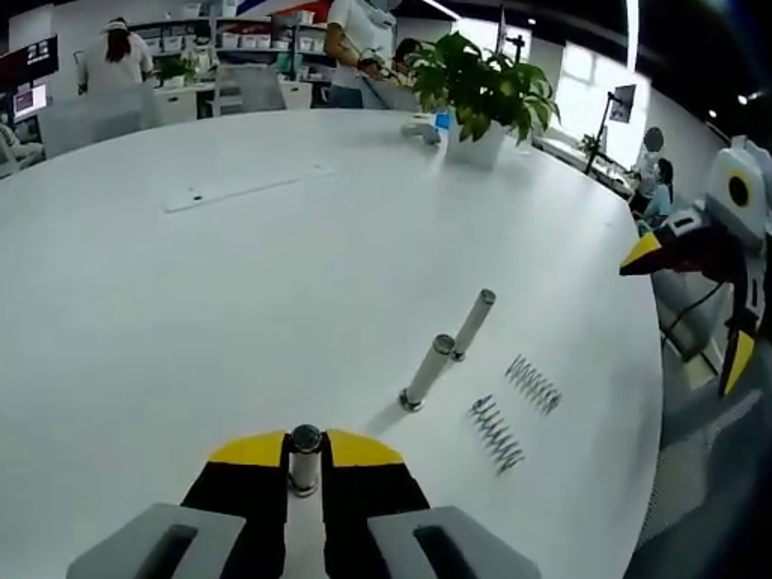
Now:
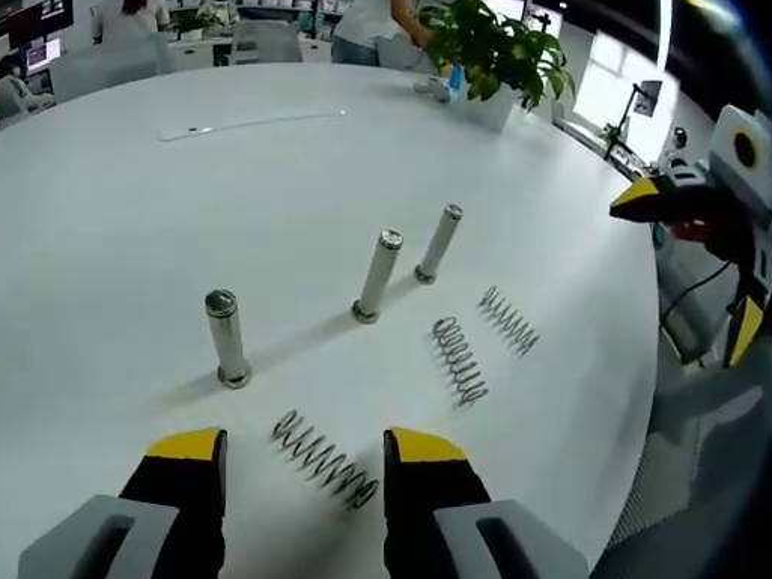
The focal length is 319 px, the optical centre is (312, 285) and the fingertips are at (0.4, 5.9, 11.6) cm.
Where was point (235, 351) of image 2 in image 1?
[309, 471]
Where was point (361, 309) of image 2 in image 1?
[409, 398]
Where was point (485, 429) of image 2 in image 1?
[521, 491]
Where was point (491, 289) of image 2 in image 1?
[517, 358]
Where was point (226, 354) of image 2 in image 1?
[301, 474]
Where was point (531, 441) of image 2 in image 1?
[561, 490]
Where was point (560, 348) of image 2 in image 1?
[579, 398]
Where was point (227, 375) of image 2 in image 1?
[298, 486]
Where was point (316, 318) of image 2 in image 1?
[365, 414]
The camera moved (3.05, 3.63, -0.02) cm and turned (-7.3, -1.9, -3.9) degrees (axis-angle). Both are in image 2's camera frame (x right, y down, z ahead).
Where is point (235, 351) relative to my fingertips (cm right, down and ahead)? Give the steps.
In image 1: (309, 471)
Lens distortion: significant, but it mostly cancels in the depth
With the camera's turn undone = (309, 471) rotated by (7.3, 1.9, 3.9) degrees = (309, 420)
Parallax in x = 309 - 235 = 74 px
Pixels from centre = 309 - 312 = -3 px
Depth = (focal length * move right - pixels from centre * move ahead) / parallax = (319 * 3.05 - (-3) * (-0.02)) / 74 = (972.95 - 0.06) / 74 = 972.89 / 74 = 13.1 cm
Right of the camera: about -3.3 cm
Down from the camera: about 2.8 cm
From the fingertips = (right, down, depth) - fingertips = (-3.3, 2.8, 13.1) - (0.4, 5.9, 11.6) = (-3.7, -3.1, 1.5) cm
Would closing now pinch that exact spot? no
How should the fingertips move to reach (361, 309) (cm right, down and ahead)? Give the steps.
In image 1: (409, 398)
Lens distortion: too large to triangulate
Depth by eye: about 18.2 cm
Right of the camera = (x - centre x) * depth / focal length = (361 - 312) * 18.2 / 319 = 2.8 cm
Down from the camera = (y - centre y) * depth / focal length = (309 - 285) * 18.2 / 319 = 1.4 cm
From the fingertips = (right, down, depth) - fingertips = (2.8, 1.4, 18.2) - (0.4, 5.9, 11.6) = (2.4, -4.5, 6.6) cm
Would closing now pinch that exact spot? no
